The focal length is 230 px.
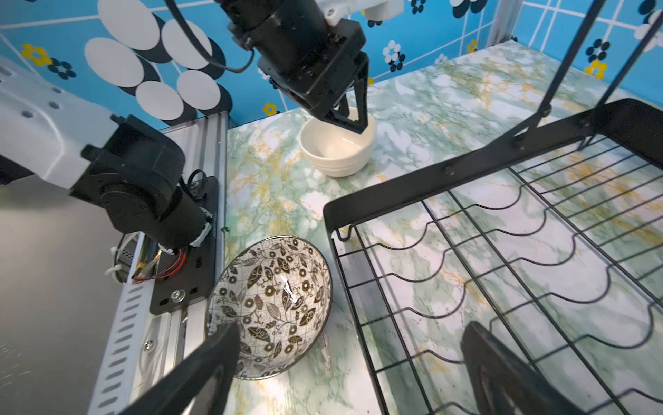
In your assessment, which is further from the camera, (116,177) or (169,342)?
(169,342)

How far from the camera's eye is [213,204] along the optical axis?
355 mm

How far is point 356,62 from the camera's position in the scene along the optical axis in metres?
0.207

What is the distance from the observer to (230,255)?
0.309 meters

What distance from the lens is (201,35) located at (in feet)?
1.340

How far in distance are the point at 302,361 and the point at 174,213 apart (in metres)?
0.213

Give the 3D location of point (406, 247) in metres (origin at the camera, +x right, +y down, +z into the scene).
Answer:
(0.074, 0.049, 0.274)

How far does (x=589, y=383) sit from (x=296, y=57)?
0.346 meters

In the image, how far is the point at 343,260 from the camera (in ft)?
0.909

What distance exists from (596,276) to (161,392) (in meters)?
0.350

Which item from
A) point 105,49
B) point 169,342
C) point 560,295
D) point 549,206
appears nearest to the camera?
point 560,295

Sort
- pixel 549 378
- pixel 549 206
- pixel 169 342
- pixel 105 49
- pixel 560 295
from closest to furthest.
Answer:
pixel 549 378 < pixel 560 295 < pixel 169 342 < pixel 549 206 < pixel 105 49

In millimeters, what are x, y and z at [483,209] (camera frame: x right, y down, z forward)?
(176, 8, 295)

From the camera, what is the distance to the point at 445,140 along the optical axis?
389 millimetres

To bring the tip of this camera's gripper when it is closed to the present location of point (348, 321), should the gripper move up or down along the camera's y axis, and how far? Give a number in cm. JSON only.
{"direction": "down", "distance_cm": 6.5}

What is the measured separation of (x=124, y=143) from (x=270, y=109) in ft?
1.125

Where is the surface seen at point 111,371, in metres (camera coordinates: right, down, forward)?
(-0.241, 0.161, 0.238)

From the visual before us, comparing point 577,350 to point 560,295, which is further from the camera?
point 560,295

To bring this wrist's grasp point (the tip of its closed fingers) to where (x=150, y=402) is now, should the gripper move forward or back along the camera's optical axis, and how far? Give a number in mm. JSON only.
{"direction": "back", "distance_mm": 33}

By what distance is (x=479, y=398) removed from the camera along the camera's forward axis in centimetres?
8.2

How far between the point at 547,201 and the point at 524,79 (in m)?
0.332

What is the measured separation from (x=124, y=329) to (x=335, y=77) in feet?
1.120

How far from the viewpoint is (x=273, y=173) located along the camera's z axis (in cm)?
39.4

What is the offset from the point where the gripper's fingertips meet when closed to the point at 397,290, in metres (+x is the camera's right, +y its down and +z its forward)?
(0.057, 0.038, 0.157)

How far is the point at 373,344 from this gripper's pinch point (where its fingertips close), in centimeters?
15.4

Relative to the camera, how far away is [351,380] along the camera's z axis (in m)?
0.213

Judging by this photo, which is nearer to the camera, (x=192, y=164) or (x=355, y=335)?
(x=355, y=335)
